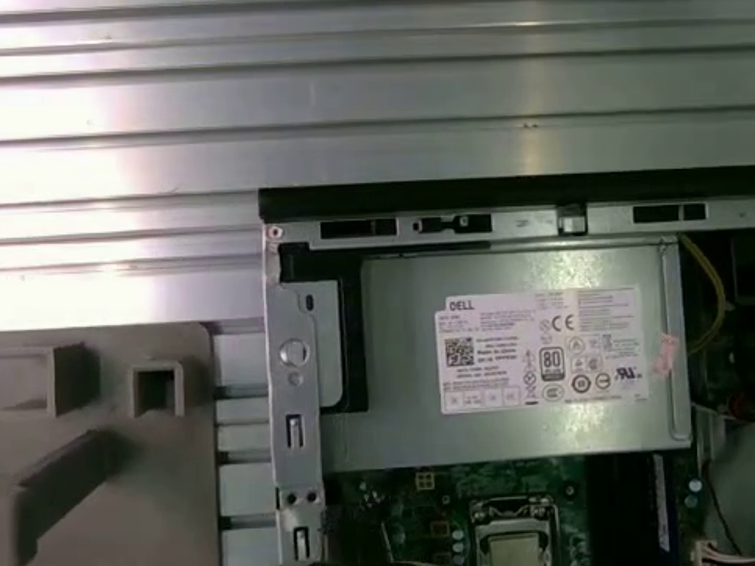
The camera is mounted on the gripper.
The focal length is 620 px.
Tip to tip, the white printed label located at (515,351) measures about eight centimetres.
From the image, the width of the white printed label located at (515,351) is estimated at four centimetres.
Along the camera's viewing axis, the white printed label located at (515,351) is twenty-three centimetres out.
